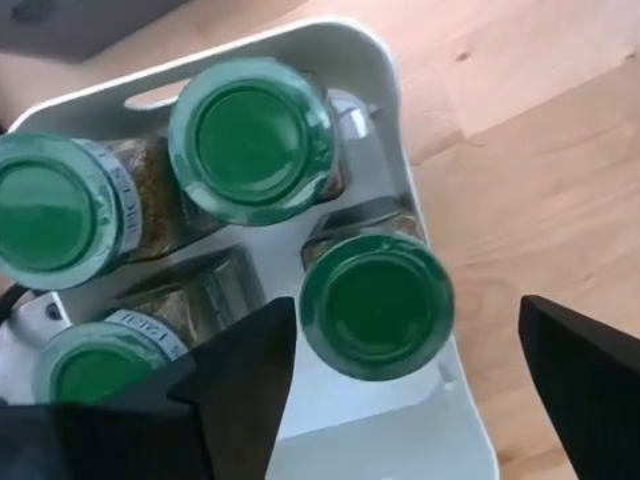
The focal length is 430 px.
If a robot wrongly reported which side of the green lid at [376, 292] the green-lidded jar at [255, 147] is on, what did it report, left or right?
Right.
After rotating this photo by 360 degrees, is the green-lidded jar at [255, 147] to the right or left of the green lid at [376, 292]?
Left.
